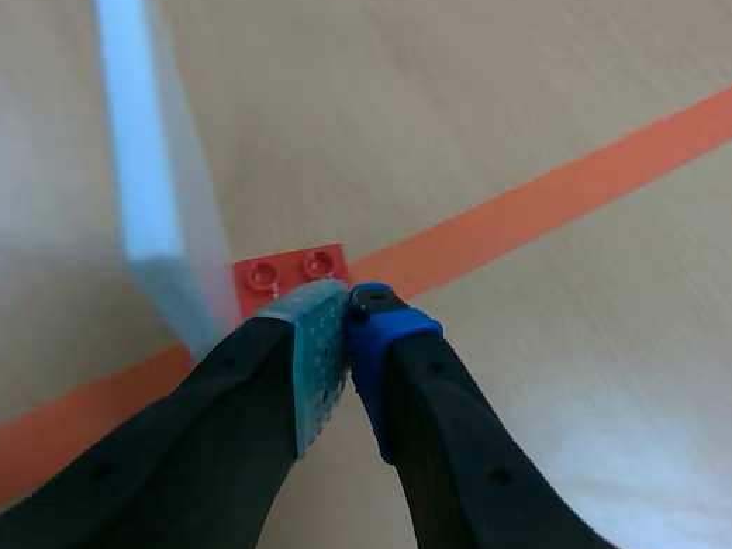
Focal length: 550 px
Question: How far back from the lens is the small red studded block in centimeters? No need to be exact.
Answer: 17

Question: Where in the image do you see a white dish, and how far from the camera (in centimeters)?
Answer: Not in view

